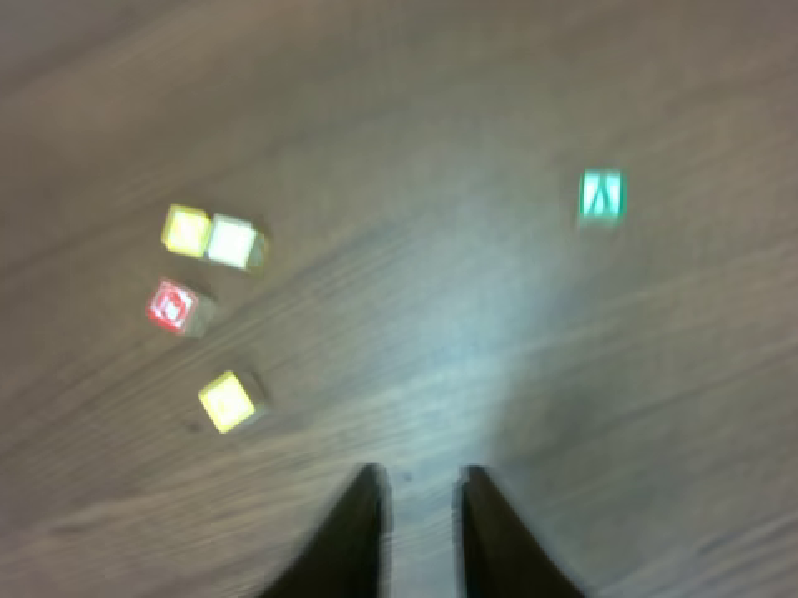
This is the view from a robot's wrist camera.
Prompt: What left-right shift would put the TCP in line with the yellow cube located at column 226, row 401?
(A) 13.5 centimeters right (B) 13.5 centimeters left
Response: (B) 13.5 centimeters left

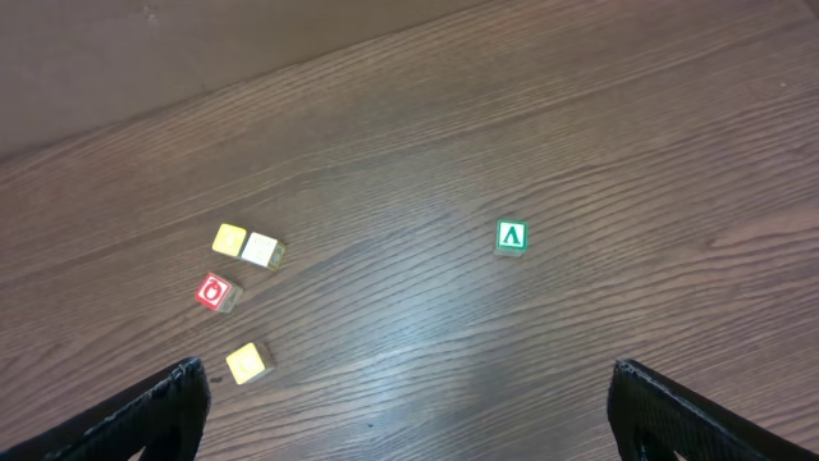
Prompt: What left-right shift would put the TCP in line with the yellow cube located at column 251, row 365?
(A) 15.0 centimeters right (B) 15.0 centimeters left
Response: (B) 15.0 centimeters left

